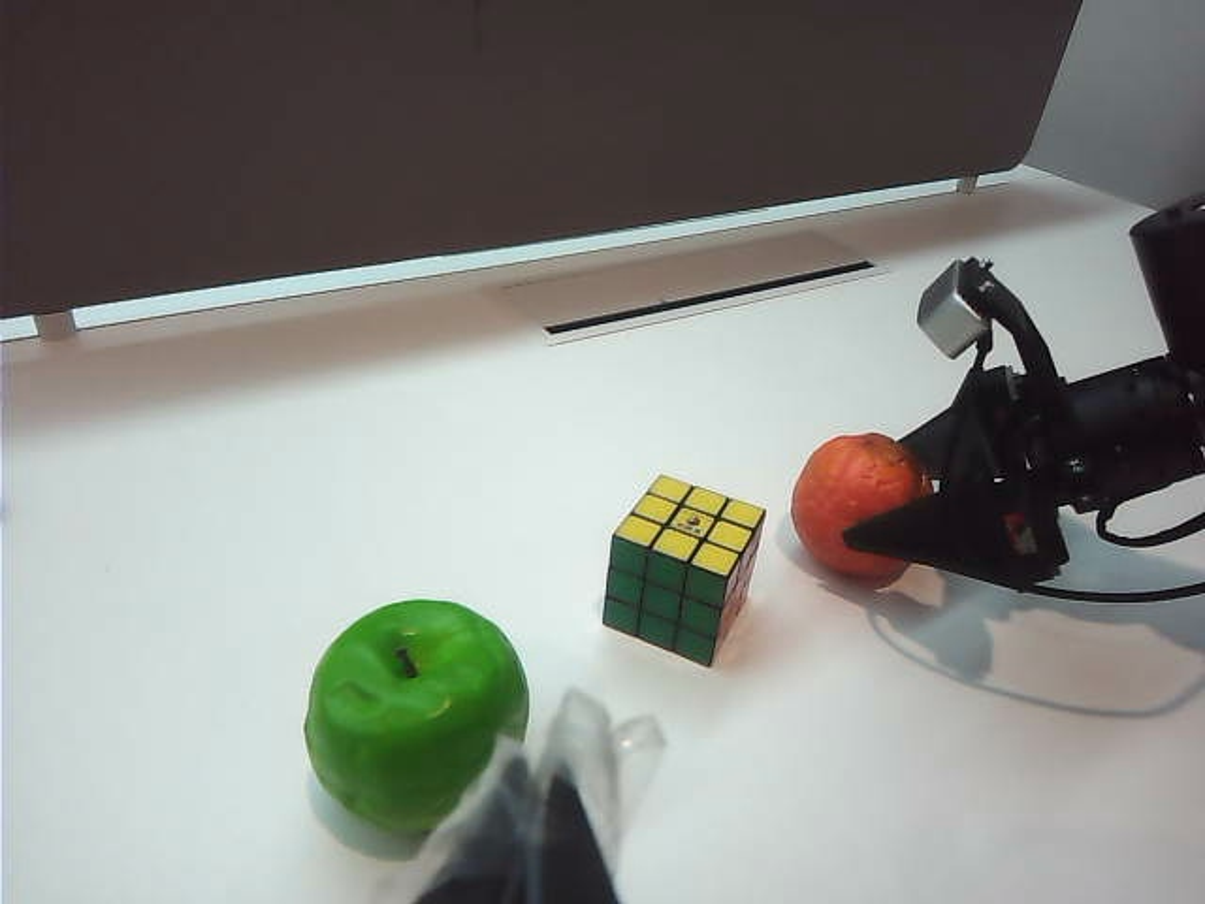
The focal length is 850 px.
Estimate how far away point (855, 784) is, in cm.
35.8
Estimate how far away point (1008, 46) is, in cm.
97.3
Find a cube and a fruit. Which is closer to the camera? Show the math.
Cube: pixel (684, 547), depth ≈ 38.3 cm
Fruit: pixel (417, 688), depth ≈ 29.2 cm
Compare the depths: 29.2 < 38.3
Closer: fruit
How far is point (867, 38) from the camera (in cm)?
85.1
